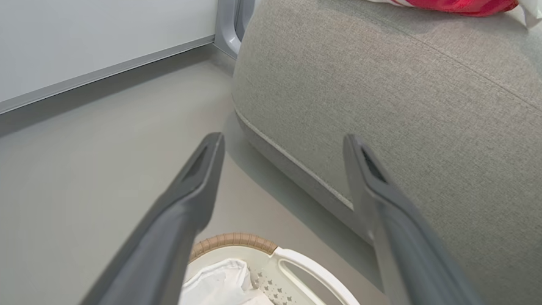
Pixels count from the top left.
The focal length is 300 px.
**Question:** Quick one: depth of the spot at pixel (x=531, y=207)? No need to be exact.
**Answer:** About 26 centimetres

**Question:** Quick one: depth of the spot at pixel (x=21, y=139)? No need to be exact.
**Answer:** About 47 centimetres

**Question:** Quick one: depth of the spot at pixel (x=531, y=107)? No need to be exact.
**Answer:** About 25 centimetres

**Question:** Quick one: depth of the spot at pixel (x=435, y=86)? No need to be exact.
**Answer:** About 28 centimetres

**Question:** Quick one: depth of the spot at pixel (x=310, y=161)? No need to be exact.
**Answer:** About 40 centimetres

